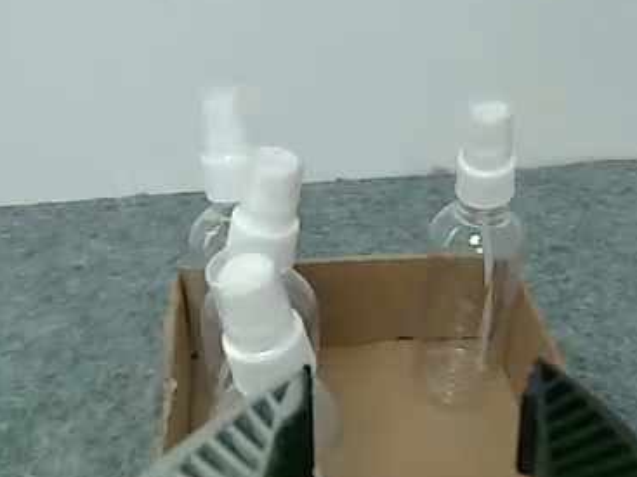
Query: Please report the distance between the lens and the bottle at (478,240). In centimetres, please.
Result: 32.3 cm
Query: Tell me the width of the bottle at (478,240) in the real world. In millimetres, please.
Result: 41 mm
